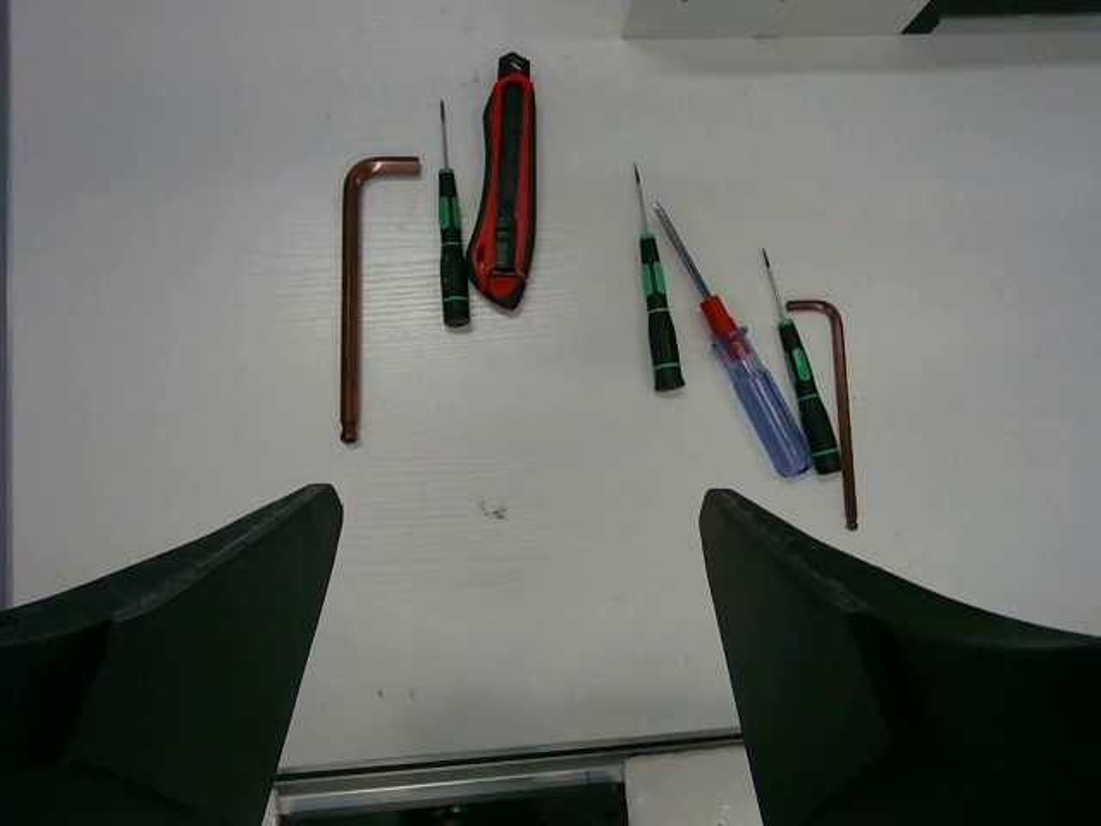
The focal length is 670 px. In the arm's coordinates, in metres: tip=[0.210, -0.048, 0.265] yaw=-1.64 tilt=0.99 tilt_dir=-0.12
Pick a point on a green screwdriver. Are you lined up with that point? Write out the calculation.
Green screwdriver: at (451, 258)
Going straight down, the gripper lands at: (507, 497)
Offset right in the picture ≈ -0.034 m
Offset up in the picture ≈ 0.142 m
Picture right, in the arm's axes = (cos(yaw), sin(yaw)) = (cos(-1.64), sin(-1.64)) = (-0.069, -0.998)
Picture up, in the arm's axes = (-sin(yaw), cos(yaw)) = (0.998, -0.069)
Move = offset right × picture right + offset up × picture up = -0.034 × (-0.069, -0.998) + 0.142 × (0.998, -0.069) = (0.144, 0.024) m
New position = tip + move = (0.210, -0.048) + (0.144, 0.024) = (0.354, -0.024) m
Length of the move = √(0.144² + 0.024²) = 0.146 m
Lined up (within 0.02 m)? 0.146 ≥ 0.02, so no
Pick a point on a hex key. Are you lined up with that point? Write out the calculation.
Hex key: at (353, 295)
Going straight down, the gripper lands at: (507, 497)
Offset right in the picture ≈ -0.094 m
Offset up in the picture ≈ 0.122 m
Picture right, in the arm's axes = (cos(yaw), sin(yaw)) = (cos(-1.64), sin(-1.64)) = (-0.069, -0.998)
Picture up, in the arm's axes = (-sin(yaw), cos(yaw)) = (0.998, -0.069)
Move = offset right × picture right + offset up × picture up = -0.094 × (-0.069, -0.998) + 0.122 × (0.998, -0.069) = (0.128, 0.085) m
New position = tip + move = (0.210, -0.048) + (0.128, 0.085) = (0.338, 0.037) m
Length of the move = √(0.128² + 0.085²) = 0.154 m
Lined up (within 0.02 m)? 0.154 ≥ 0.02, so no
